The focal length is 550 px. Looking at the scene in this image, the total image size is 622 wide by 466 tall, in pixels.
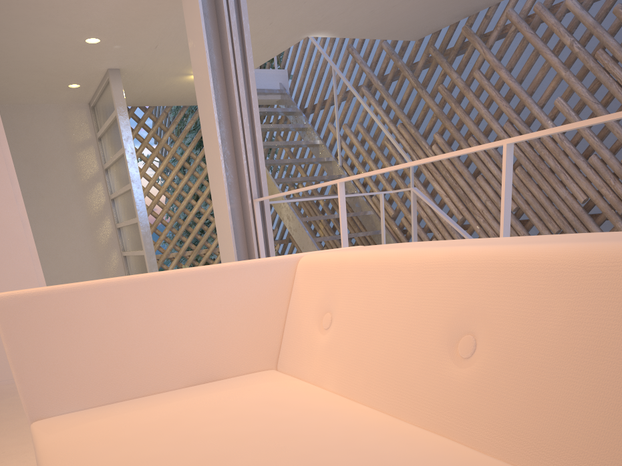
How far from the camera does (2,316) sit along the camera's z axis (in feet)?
2.03

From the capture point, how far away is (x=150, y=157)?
402 centimetres

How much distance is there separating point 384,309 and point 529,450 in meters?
0.24

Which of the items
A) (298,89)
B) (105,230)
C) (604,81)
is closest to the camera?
(604,81)

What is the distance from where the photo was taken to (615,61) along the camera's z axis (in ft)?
7.94

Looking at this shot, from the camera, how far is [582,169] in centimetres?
248

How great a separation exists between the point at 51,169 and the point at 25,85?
51 centimetres

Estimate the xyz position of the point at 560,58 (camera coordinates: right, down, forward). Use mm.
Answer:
(1698, -1088, 4519)

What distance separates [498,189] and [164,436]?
8.37 feet

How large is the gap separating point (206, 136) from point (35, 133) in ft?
6.18

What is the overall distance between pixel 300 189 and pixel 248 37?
0.59 m

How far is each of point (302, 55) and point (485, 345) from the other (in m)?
3.85

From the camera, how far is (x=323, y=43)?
13.0 feet

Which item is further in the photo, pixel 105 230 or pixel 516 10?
pixel 516 10

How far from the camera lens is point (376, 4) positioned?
271 cm

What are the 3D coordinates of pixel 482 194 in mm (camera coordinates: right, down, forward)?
(811, -161, 2886)

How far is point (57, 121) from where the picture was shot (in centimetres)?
363

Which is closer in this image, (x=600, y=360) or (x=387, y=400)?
(x=600, y=360)

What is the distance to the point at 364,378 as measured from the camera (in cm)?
58

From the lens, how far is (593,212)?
166 inches

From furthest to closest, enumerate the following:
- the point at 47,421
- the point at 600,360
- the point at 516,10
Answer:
the point at 516,10 → the point at 47,421 → the point at 600,360

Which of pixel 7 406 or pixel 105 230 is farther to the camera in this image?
pixel 105 230

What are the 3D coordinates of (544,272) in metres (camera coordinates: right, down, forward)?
(0.17, 0.03, 0.43)
